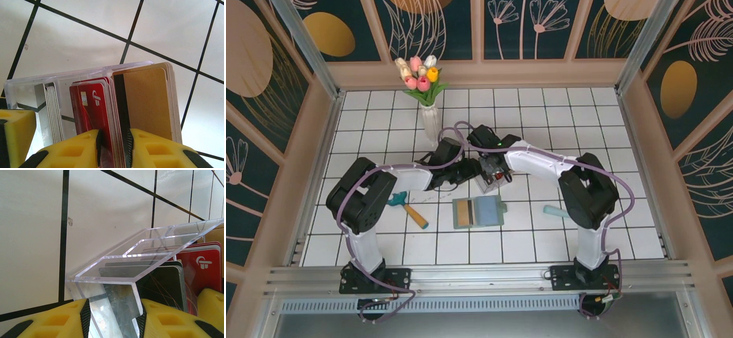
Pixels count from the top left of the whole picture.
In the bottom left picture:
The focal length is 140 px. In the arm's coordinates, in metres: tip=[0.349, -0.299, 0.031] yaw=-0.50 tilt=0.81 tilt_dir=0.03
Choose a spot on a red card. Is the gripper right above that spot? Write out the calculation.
Red card: at (205, 266)
Going straight down, the gripper lands at: (113, 305)
Gap right in the picture: about 0.051 m
Gap up in the picture: about 0.026 m
Picture right, in the arm's axes = (cos(yaw), sin(yaw)) = (cos(-0.50), sin(-0.50)) = (0.878, -0.479)
Picture up, in the arm's axes = (-sin(yaw), cos(yaw)) = (0.479, 0.878)
Move = gap right * picture right + gap up * picture up = 0.051 * (0.878, -0.479) + 0.026 * (0.479, 0.878) = (0.057, -0.002) m
Target = tip + move = (0.349, -0.299) + (0.057, -0.002) = (0.406, -0.301) m
Length of the move = sqrt(0.057^2 + (-0.002)^2) = 0.057 m
Lined up (within 0.02 m)? 0.057 >= 0.02, so no
